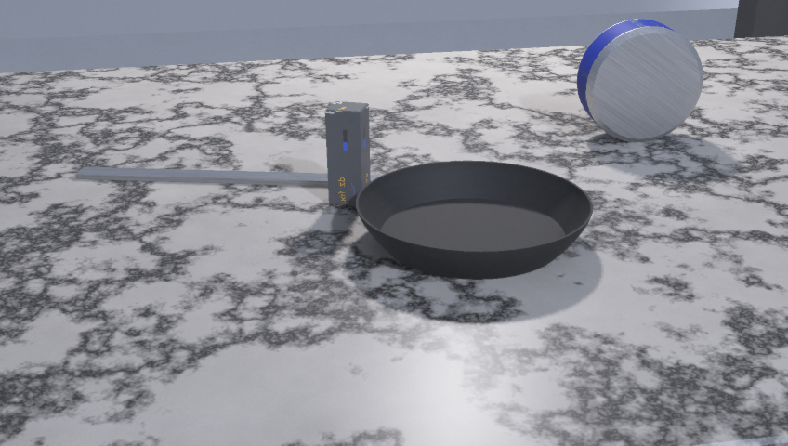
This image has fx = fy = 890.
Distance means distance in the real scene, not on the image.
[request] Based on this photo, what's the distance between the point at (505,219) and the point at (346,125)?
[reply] 109 mm
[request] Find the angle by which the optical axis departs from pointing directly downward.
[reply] 66 deg
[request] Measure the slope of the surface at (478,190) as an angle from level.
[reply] 52 deg
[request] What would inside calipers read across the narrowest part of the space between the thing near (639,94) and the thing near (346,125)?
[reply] 181 mm
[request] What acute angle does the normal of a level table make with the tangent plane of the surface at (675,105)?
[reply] 0 deg
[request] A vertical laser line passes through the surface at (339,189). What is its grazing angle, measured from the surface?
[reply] 0 deg
